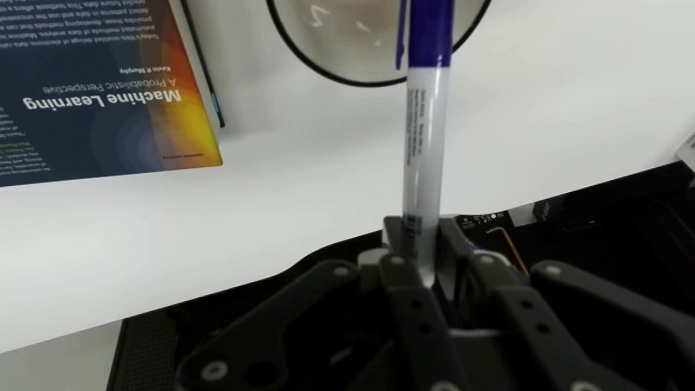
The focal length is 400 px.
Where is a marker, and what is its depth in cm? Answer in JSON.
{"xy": [430, 41], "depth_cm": 13.1}
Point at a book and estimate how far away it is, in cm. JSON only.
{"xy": [109, 109], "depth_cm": 23.2}
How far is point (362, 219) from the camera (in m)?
0.416
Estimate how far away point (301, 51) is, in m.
0.181
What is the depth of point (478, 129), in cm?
34.8
